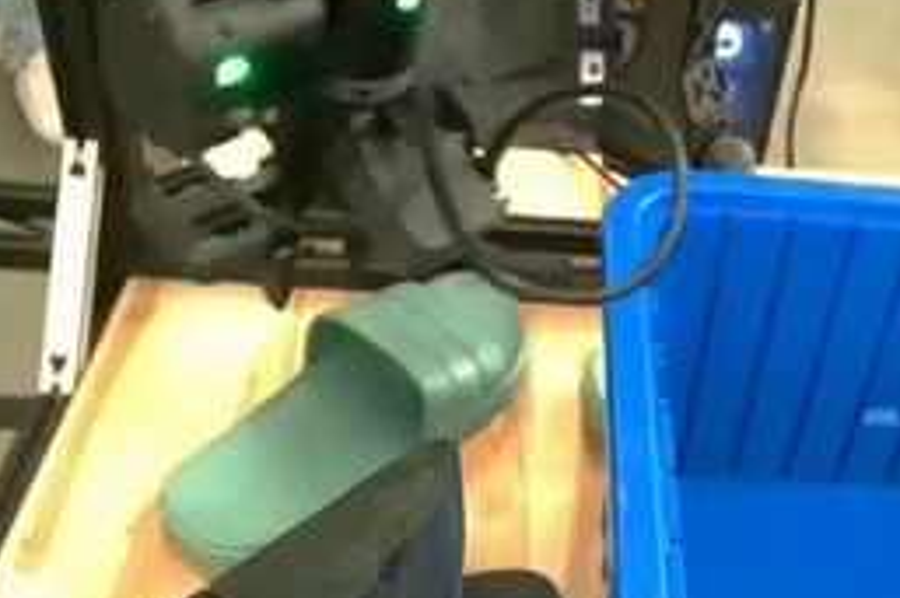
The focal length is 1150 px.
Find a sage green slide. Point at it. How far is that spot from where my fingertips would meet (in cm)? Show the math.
Where the fingertips would meet: pixel (734, 487), depth ≈ 10.9 cm
Sage green slide: pixel (407, 375), depth ≈ 64.0 cm
Forward = object depth - fingertip depth = 64.0 - 10.9 = 53.1 cm
Right of the fingertips ≈ -13.1 cm
Down from the fingertips ≈ 2.8 cm
Distance = √(forward² + right² + down²) = √(53.1² + (-13.1)² + 2.8²) = 54.8 cm
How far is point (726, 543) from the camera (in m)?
0.627
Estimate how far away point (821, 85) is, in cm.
290.0
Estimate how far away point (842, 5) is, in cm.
329.2
